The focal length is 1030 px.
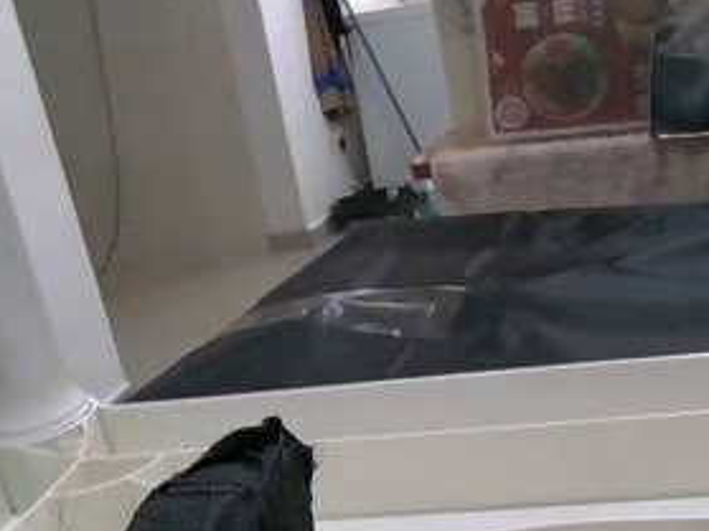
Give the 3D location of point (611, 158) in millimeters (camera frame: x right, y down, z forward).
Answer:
(275, -113, 1086)

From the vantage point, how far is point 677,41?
41.29 inches

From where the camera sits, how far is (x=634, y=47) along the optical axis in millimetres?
1079

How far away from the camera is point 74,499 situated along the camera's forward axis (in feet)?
1.341

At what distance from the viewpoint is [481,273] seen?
695 mm

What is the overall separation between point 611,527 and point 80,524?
213mm

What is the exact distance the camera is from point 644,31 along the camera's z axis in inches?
42.15

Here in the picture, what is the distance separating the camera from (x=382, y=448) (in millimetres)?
402

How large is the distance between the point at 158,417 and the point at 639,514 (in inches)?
8.68

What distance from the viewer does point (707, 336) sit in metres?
0.521

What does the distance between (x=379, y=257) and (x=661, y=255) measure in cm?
21.0

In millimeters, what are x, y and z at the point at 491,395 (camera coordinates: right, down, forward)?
(58, 54, 422)

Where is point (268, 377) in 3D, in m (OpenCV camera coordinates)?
(-0.046, 0.062, 0.573)

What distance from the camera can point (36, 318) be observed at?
1.548 ft

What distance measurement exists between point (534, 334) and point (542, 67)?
615 millimetres

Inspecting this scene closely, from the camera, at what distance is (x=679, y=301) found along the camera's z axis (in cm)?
58.1
